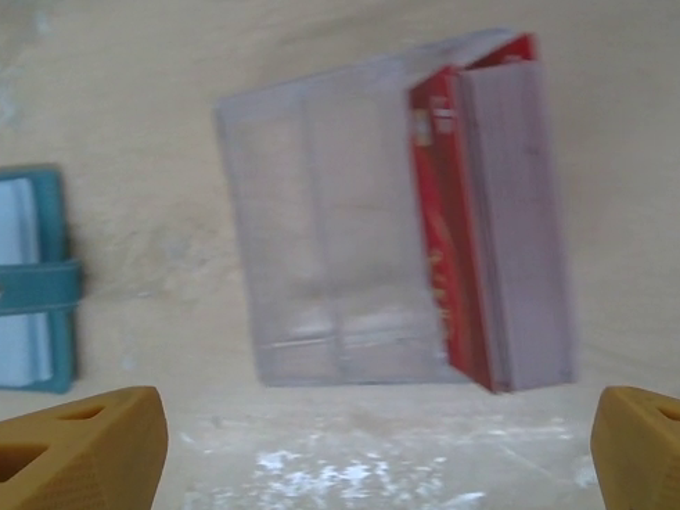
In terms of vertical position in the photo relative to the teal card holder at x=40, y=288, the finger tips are further down.
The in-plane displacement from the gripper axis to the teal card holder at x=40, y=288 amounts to 15 centimeters left and 6 centimeters down.
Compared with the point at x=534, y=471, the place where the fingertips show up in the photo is higher.
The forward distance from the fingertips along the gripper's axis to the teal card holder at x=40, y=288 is 12 centimeters.
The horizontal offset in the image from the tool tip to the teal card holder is 15 centimeters left.
